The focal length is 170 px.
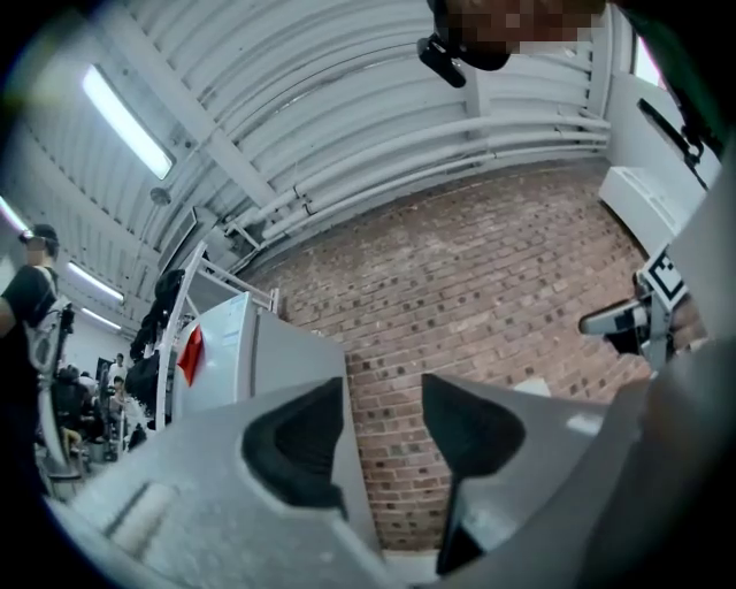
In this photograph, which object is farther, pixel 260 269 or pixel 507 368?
pixel 260 269

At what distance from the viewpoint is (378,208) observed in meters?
1.291

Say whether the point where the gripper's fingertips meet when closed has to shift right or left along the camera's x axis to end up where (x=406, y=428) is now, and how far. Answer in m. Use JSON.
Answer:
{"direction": "right", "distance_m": 0.129}

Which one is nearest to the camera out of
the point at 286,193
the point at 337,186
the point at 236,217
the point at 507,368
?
the point at 507,368

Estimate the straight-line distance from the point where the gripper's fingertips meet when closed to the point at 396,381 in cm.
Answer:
71.7

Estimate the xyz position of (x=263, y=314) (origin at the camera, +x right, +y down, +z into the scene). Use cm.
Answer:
(-30.3, 6.6, 42.8)

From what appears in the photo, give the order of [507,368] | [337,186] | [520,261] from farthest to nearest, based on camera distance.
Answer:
[337,186] > [520,261] > [507,368]

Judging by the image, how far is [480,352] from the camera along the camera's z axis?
2.160ft

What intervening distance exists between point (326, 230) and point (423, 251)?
2.812 feet

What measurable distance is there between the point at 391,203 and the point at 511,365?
129.4cm

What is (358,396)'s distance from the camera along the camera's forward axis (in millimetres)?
747

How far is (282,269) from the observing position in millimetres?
1369

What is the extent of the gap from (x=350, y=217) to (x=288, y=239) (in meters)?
0.678

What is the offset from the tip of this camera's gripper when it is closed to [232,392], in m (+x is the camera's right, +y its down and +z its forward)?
(-0.297, 0.156, 0.156)

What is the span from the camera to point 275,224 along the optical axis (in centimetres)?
122.1

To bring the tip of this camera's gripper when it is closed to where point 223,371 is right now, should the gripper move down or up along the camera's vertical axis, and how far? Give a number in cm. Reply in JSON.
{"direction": "down", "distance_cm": 12.7}

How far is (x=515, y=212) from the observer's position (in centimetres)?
87.3

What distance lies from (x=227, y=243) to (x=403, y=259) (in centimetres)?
154.1

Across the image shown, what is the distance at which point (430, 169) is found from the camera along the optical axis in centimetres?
105.6

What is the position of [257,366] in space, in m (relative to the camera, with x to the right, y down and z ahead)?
(-0.279, 0.180, 0.349)

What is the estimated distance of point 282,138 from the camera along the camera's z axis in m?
0.979

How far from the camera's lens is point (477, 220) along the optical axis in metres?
0.944

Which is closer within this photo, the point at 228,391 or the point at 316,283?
the point at 228,391

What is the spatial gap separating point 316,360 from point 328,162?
57.73 inches

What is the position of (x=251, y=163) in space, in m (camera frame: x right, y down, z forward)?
(-1.006, -1.041, 1.054)

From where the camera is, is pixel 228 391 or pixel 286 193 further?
pixel 286 193

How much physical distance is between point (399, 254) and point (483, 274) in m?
0.481
